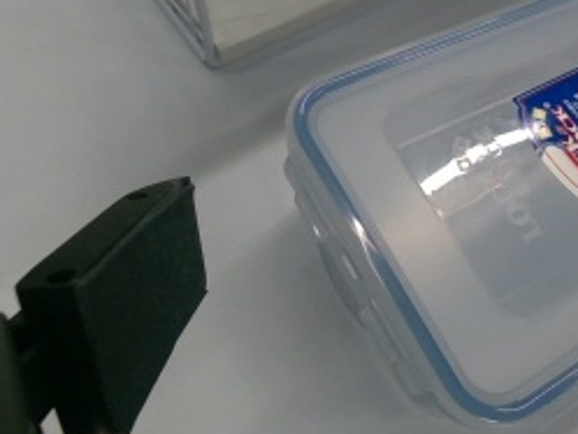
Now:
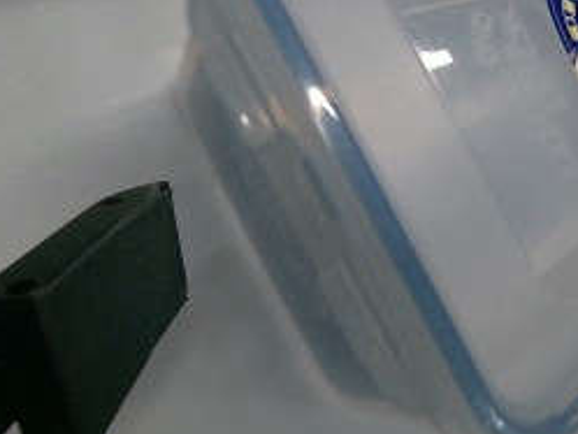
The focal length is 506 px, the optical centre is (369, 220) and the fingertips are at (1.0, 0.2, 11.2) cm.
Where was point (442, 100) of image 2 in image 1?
[430, 201]
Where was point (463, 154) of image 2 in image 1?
[447, 235]
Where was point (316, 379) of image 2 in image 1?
[402, 396]
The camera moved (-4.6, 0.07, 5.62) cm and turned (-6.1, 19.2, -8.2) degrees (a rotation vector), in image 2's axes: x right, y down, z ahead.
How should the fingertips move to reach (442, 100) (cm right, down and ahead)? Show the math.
In image 1: (430, 201)
Lens distortion: small
Corrected for the turn = (430, 201) rotated by (6.1, -19.2, 8.2) degrees = (265, 142)
Parallax in x = 265 - 442 = -177 px
Pixels from centre = 265 - 369 = -104 px
Depth = (focal length * move right - pixels from centre * move ahead) / parallax = (506 * (-4.6) - (-104) * 5.62) / (-177) = (-2327.6 - (-584.48)) / (-177) = -1743.12 / (-177) = 9.8 cm
Right of the camera = (x - centre x) * depth / focal length = (442 - 369) * 9.8 / 506 = 1.4 cm
Down from the camera = (y - centre y) * depth / focal length = (100 - 220) * 9.8 / 506 = -2.3 cm
From the fingertips = (right, down, depth) - fingertips = (1.4, -2.3, 9.8) - (1.0, 0.2, 11.2) = (0.4, -2.5, -1.4) cm
Between the fingers? no
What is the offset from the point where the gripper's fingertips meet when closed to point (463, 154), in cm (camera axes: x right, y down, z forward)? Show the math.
In image 1: (447, 235)
Lens distortion: small
Corrected for the turn = (447, 235) rotated by (6.1, -19.2, 8.2) degrees = (277, 179)
Parallax in x = 277 - 463 = -186 px
Pixels from centre = 277 - 369 = -92 px
Depth = (focal length * move right - pixels from centre * move ahead) / parallax = (506 * (-4.6) - (-92) * 5.62) / (-186) = (-2327.6 - (-517.04)) / (-186) = -1810.56 / (-186) = 9.7 cm
Right of the camera = (x - centre x) * depth / focal length = (463 - 369) * 9.7 / 506 = 1.8 cm
Down from the camera = (y - centre y) * depth / focal length = (154 - 220) * 9.7 / 506 = -1.3 cm
From the fingertips = (right, down, depth) - fingertips = (1.8, -1.3, 9.7) - (1.0, 0.2, 11.2) = (0.8, -1.5, -1.5) cm
Between the fingers? no
